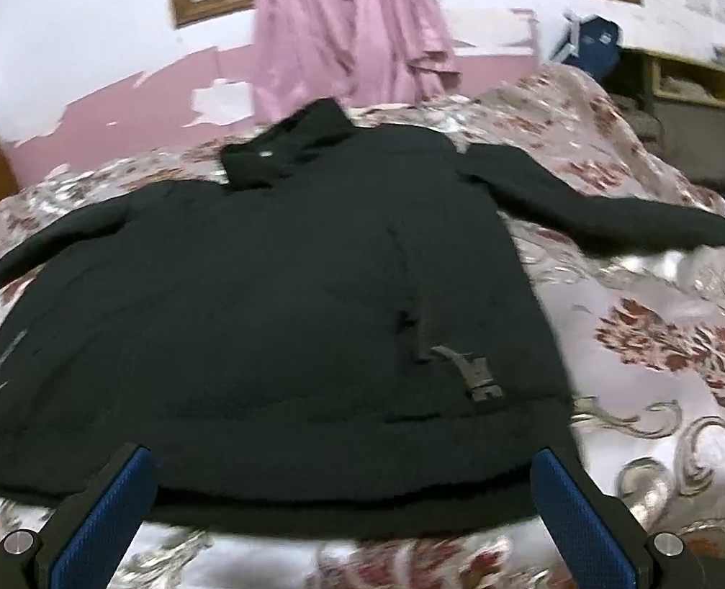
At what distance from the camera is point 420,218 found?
1.268ft

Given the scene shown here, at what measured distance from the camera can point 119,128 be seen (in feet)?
4.57

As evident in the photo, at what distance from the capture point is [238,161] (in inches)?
27.27

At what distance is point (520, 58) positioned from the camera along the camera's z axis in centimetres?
137.9

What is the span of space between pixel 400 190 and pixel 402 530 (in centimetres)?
34.5

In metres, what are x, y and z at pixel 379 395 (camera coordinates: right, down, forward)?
(0.008, 0.050, 0.215)

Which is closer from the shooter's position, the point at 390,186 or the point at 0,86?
the point at 390,186

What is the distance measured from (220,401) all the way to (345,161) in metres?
0.46

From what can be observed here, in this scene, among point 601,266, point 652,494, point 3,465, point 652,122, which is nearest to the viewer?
point 652,494

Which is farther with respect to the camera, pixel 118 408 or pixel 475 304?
pixel 475 304

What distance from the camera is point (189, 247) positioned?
448mm

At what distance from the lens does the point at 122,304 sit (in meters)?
0.33

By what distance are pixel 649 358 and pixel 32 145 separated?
1.98m

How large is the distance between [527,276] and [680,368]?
0.13 metres

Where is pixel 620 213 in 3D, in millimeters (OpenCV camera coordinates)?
(321, -104, 479)

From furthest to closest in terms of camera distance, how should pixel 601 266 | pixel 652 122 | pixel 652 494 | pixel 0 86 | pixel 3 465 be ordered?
pixel 0 86
pixel 652 122
pixel 601 266
pixel 3 465
pixel 652 494

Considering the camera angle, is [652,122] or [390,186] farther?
[652,122]

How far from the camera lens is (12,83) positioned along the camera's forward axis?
47.55 inches

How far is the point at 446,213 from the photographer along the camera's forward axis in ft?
1.32

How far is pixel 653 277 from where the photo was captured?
0.43 m

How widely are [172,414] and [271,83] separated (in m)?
1.40

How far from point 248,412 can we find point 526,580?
0.536 ft

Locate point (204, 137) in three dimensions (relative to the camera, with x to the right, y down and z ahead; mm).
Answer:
(-557, -567, 1449)
